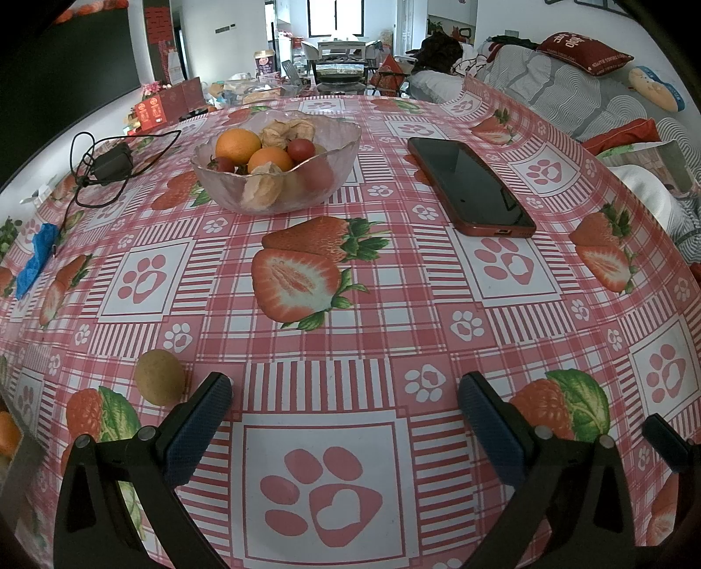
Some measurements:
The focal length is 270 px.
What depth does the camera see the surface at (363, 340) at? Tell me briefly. Looks like 12.5cm.
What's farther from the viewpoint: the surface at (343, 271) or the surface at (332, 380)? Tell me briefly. Probably the surface at (343, 271).
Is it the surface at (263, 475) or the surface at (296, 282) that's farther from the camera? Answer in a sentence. The surface at (296, 282) is further.
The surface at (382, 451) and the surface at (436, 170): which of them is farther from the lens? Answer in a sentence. That's the surface at (436, 170).
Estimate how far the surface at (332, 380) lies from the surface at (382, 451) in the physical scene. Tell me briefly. Straight line: 3.8cm.
